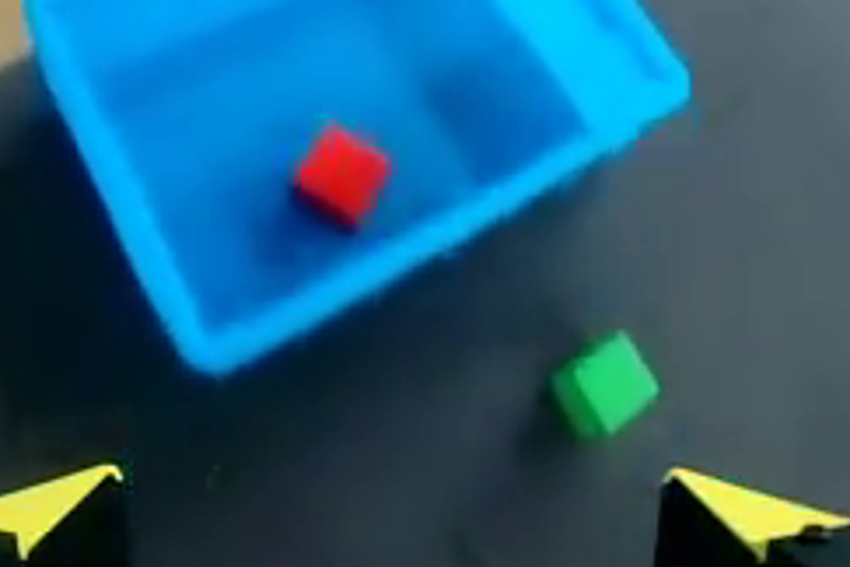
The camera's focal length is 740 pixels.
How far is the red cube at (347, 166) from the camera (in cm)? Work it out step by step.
Physical size: about 3.4 cm
Edges: (322, 211), (364, 138)
Size in pixels = sqrt((364 - 322)^2 + (211 - 138)^2) = 84 px
Distance = focal length * physical size / size in pixels = 740 * 3.4 / 84 = 30.0 cm
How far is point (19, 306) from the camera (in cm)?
28.8
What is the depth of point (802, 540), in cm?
6.9
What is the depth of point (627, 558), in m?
0.284
